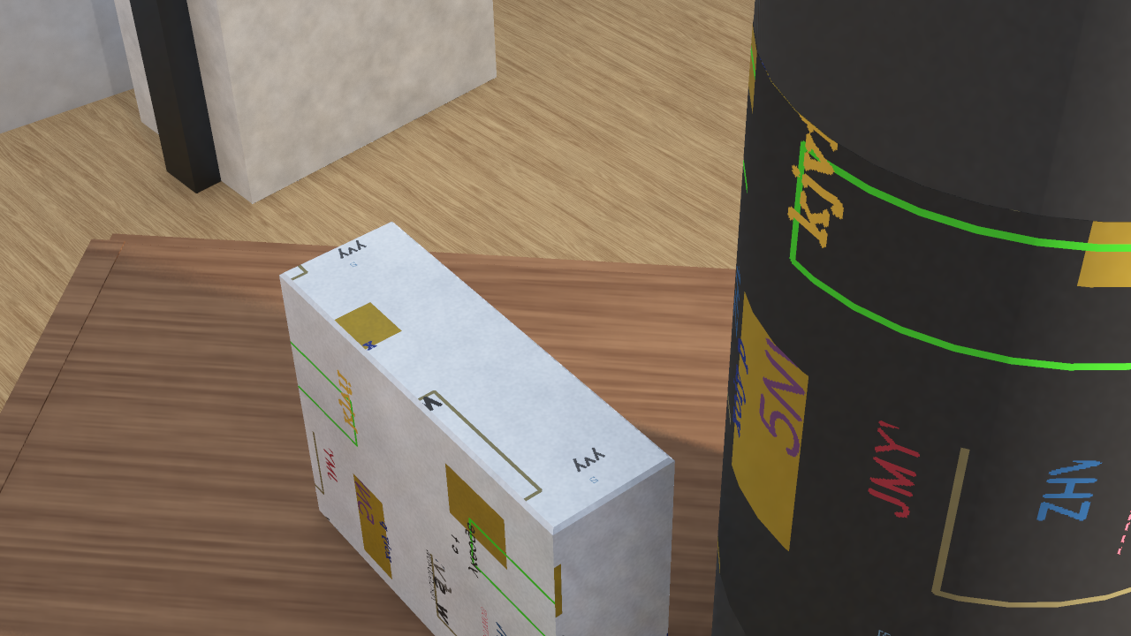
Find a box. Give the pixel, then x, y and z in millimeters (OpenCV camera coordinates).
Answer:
(472, 454), at (-17, 24, 291)

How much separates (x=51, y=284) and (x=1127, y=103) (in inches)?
95.13

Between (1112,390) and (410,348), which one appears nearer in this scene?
(1112,390)

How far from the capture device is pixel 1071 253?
20.8 centimetres

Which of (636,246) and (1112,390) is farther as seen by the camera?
(636,246)

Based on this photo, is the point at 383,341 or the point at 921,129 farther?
the point at 383,341

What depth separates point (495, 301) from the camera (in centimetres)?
43.2

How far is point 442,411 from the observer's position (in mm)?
299

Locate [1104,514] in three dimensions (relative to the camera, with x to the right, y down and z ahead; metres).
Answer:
(0.079, 0.029, 0.240)

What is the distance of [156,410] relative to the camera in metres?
0.40

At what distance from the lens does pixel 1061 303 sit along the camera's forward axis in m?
0.21

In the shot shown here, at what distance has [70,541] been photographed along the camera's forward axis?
0.37 meters

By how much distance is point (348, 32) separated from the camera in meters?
2.56

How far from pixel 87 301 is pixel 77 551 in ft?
0.29

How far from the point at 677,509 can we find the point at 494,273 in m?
0.10

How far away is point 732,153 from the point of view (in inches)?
105.68

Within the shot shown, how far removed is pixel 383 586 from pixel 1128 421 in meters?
0.18

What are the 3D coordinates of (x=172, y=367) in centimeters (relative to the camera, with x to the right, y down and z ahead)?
(-9.9, 1.2, 41.5)
